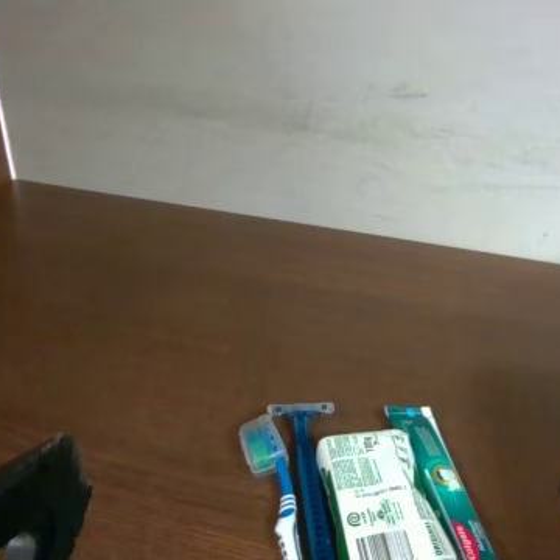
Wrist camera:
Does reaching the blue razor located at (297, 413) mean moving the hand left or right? left
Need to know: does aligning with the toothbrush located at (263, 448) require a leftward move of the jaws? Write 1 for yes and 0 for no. 1
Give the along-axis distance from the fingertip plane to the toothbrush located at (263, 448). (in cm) 16.4 cm
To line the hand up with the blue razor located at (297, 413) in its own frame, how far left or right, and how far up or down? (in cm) 2.2 cm left, 16.1 cm down
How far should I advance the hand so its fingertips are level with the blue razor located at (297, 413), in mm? 200 mm
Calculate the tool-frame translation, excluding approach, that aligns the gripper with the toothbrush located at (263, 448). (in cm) 4.1 cm left, 15.8 cm down
